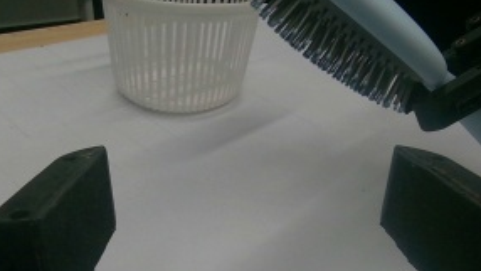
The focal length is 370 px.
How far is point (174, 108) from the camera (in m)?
0.321
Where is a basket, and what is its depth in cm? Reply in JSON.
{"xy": [182, 31], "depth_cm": 27.5}
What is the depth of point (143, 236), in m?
0.220
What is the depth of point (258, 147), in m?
0.313
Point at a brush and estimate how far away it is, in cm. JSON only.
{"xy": [347, 27], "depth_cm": 18.3}
